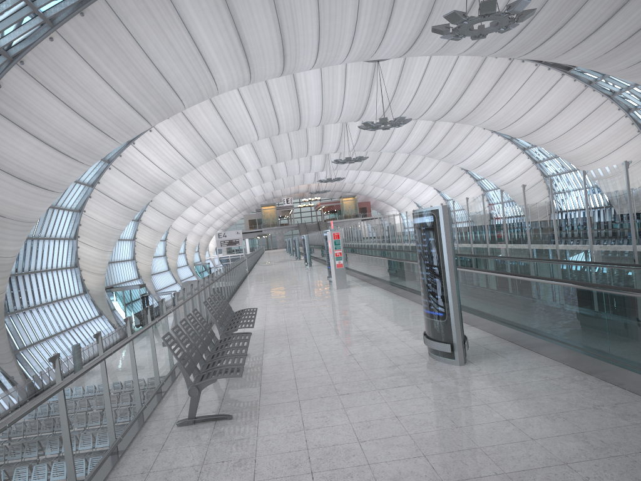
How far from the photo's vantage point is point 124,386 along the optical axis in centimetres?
546

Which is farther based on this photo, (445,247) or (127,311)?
(127,311)

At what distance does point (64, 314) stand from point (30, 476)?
39893mm

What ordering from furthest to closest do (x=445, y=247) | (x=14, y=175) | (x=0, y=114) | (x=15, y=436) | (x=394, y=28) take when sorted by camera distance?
1. (x=394, y=28)
2. (x=14, y=175)
3. (x=0, y=114)
4. (x=445, y=247)
5. (x=15, y=436)

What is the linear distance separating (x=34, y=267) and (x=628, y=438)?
1530 inches

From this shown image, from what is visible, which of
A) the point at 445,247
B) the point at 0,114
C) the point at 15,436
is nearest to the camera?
the point at 15,436

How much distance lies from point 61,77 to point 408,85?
2796 centimetres

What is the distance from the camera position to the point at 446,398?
17.5ft

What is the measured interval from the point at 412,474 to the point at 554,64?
45.3m

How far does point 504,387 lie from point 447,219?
1.99 metres

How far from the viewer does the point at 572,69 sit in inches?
1669

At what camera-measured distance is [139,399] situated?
5.80 metres

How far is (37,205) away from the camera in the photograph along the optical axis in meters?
29.1

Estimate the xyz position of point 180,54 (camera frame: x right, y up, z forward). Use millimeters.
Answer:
(-6572, 8749, 26078)

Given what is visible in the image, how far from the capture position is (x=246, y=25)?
26.0 metres

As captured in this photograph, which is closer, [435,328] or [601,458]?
[601,458]

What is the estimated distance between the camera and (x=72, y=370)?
4.19 m

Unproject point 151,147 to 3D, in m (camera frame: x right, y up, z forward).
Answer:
(-12.97, 7.12, 42.53)

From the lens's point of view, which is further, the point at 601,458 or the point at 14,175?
the point at 14,175

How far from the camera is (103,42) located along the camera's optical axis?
78.1ft

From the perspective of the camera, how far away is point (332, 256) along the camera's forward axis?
17.2 m

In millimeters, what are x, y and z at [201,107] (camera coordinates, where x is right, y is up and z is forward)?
(-8908, 9937, 41468)

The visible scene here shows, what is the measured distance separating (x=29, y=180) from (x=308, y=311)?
813 inches
